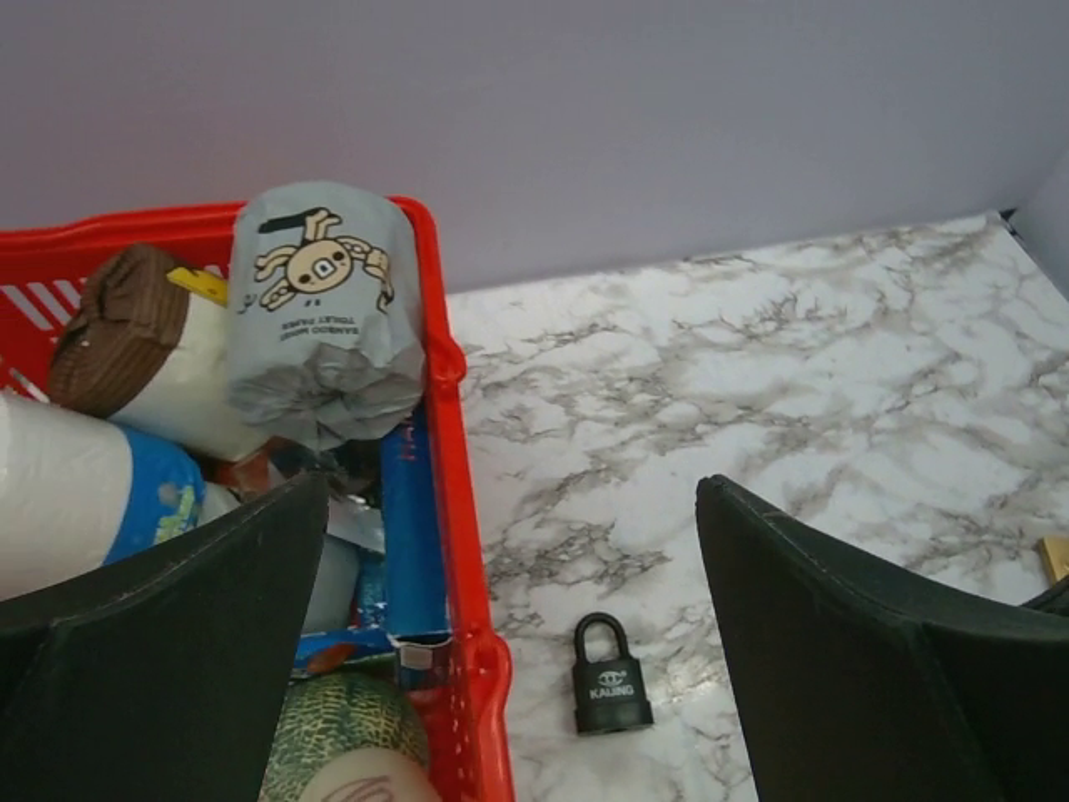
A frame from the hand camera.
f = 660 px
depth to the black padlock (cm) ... 48
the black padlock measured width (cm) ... 5
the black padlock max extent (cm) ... 9
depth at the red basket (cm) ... 41
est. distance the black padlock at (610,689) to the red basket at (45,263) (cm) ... 48
